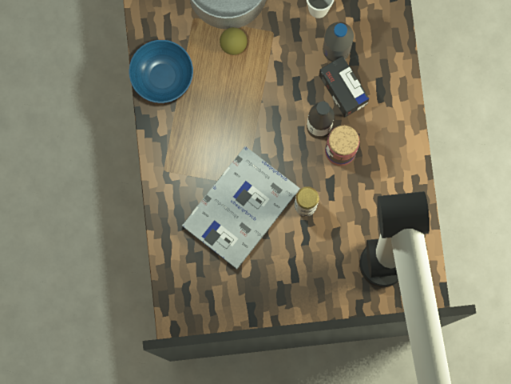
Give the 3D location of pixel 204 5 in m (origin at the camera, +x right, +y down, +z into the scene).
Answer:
(-0.126, -0.456, 3.545)

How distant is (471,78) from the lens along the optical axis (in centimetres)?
415.9

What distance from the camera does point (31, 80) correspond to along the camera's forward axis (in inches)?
163.84

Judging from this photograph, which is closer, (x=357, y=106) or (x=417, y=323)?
(x=417, y=323)

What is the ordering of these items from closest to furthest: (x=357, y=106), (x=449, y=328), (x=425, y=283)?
(x=425, y=283) → (x=357, y=106) → (x=449, y=328)

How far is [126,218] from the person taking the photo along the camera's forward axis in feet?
13.467

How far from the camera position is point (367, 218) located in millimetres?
3475

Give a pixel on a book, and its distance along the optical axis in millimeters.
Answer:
(240, 207), 3455 millimeters

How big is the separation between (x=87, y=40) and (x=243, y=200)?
967mm

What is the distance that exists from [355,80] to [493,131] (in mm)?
820

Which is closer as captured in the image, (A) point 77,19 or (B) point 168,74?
(B) point 168,74

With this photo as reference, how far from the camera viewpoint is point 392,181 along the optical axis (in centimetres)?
348.7

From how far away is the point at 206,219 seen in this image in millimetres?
3451

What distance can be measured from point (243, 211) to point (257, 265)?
132 mm

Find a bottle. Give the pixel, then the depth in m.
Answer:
(320, 120), 3.333 m

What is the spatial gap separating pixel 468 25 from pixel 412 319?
1.504m

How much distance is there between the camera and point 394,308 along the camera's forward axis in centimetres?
344.4

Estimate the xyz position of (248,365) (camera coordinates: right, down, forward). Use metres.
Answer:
(-0.019, 0.482, 4.046)

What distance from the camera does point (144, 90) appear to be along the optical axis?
349.7 centimetres
